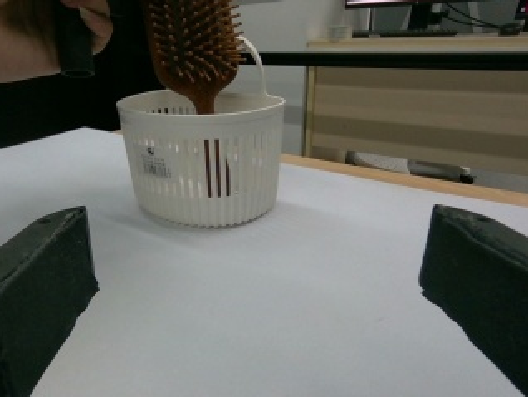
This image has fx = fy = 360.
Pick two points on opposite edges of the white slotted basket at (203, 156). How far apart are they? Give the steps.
Real size ≈ 14.9 cm
Opposite edges: (134, 185), (282, 113)
Size in pixels = √((282 - 134)² + (185 - 113)²) = 165 px
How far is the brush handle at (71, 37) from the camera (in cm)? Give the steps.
Real size ≈ 2.5 cm
Opposite edges: (55, 39), (89, 36)
Size in pixels = √((89 - 55)² + (39 - 36)²) = 34 px
Depth = focal length × real size / size in pixels = 360 × 2.5 / 34 = 26.5 cm
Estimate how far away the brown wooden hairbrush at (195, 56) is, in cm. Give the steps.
Real size ≈ 7.7 cm
Opposite edges: (151, 56), (239, 56)
Size in pixels = 239 - 151 = 88 px
Depth = focal length × real size / size in pixels = 360 × 7.7 / 88 = 31.5 cm
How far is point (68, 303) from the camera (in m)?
0.081
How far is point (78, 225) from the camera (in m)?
0.085
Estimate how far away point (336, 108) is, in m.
1.430
